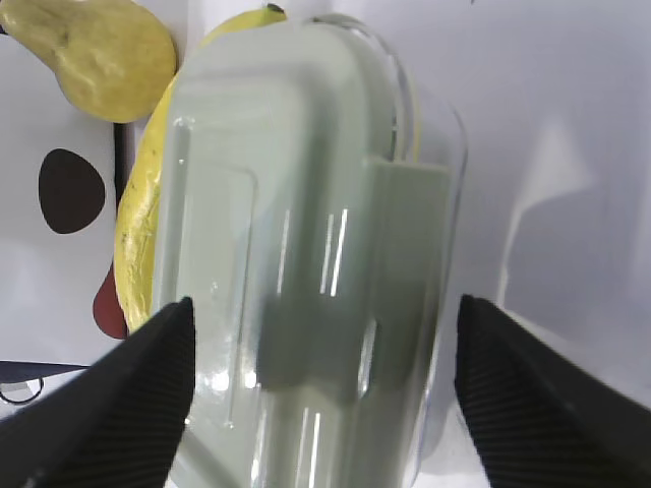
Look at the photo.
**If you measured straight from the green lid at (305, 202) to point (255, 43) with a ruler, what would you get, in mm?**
48 mm

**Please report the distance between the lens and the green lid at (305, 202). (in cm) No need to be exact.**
10 cm

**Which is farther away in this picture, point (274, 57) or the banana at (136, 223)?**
The banana at (136, 223)

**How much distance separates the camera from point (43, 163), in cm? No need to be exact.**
31 cm

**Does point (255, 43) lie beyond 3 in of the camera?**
Yep

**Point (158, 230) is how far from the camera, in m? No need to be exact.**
0.16 m

